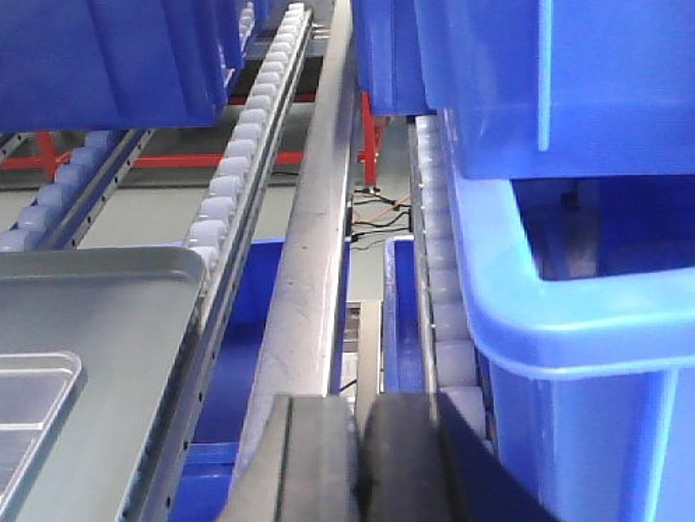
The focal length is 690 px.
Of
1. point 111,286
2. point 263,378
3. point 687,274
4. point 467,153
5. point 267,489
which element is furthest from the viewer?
point 111,286

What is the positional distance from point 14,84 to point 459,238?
1.955ft

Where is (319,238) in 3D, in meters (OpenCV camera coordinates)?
(-0.018, -0.015, 0.454)

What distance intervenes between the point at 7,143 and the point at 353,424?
0.758 meters

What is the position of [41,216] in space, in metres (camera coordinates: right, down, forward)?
(-0.250, -0.037, 0.566)

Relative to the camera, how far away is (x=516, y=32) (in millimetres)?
195

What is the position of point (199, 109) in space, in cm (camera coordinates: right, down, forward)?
(-14.5, -14.8, 67.3)

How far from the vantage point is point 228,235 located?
533mm

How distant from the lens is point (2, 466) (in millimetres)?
334

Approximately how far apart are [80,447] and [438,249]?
0.852ft

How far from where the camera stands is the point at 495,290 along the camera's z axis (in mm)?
174

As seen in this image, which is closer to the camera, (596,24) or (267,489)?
(267,489)

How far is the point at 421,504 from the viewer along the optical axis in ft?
0.279

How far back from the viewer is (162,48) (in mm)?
634

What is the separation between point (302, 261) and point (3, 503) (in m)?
0.204

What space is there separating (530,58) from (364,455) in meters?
0.142

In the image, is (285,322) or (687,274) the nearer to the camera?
(687,274)

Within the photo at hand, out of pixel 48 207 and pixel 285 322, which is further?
pixel 48 207

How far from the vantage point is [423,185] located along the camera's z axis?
56.2 cm

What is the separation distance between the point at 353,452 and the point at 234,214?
47.8 cm

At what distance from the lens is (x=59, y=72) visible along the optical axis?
65.1cm

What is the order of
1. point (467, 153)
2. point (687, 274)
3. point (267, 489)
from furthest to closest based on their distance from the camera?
1. point (467, 153)
2. point (687, 274)
3. point (267, 489)

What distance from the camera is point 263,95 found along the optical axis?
0.744 meters
